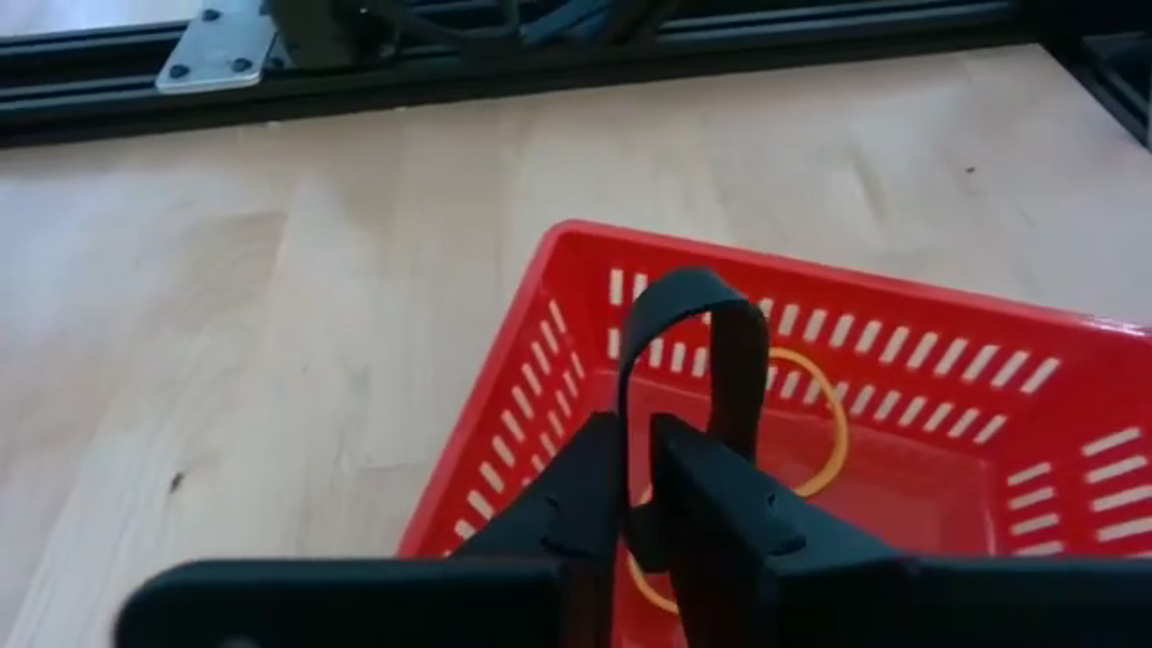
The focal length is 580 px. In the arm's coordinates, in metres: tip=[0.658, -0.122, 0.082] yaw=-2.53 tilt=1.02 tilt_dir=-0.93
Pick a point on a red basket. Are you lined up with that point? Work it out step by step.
Red basket: at (994, 387)
Going straight down, the gripper lands at: (629, 551)
Error right in the image ≈ 0.097 m
Error up in the image ≈ 0.030 m
Image right, in the arm's axes = (cos(yaw), sin(yaw)) = (cos(-2.53), sin(-2.53)) = (-0.819, -0.574)
Image up, in the arm's axes = (-sin(yaw), cos(yaw)) = (0.574, -0.819)
Move = error right * image right + error up * image up = 0.097 * (-0.819, -0.574) + 0.030 * (0.574, -0.819) = (-0.062, -0.080) m
New position = tip + move = (0.658, -0.122) + (-0.062, -0.080) = (0.596, -0.202) m
Length of the move = sqrt((-0.062)^2 + (-0.080)^2) = 0.101 m
Lined up (within 0.02 m)? 0.101 >= 0.02, so no
